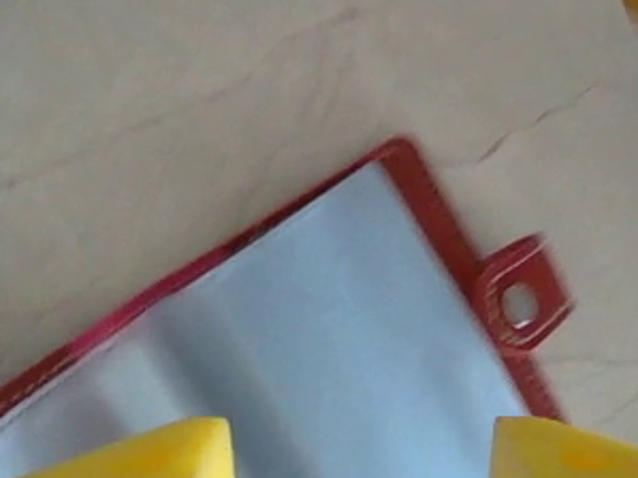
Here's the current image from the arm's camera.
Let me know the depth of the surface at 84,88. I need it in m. That's 0.190 m.
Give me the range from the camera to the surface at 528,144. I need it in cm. Roughly 23.7 cm from the viewpoint.
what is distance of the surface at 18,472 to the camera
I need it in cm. 17.9 cm.
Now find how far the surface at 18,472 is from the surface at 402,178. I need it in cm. My estimate is 11.2 cm.
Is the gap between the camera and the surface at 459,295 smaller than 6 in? No
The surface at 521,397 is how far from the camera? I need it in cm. Roughly 22.4 cm.
